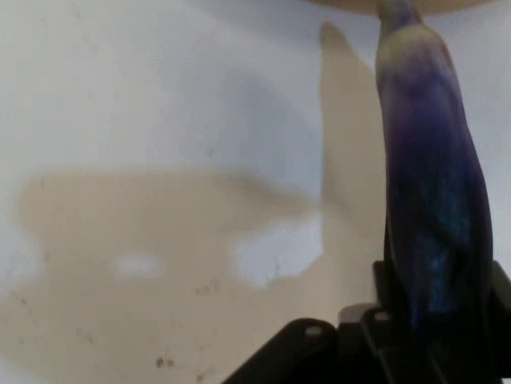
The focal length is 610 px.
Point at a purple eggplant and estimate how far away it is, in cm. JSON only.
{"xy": [432, 159], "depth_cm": 15.3}
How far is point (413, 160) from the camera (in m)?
0.15
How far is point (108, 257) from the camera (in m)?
0.24
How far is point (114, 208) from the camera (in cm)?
23.8
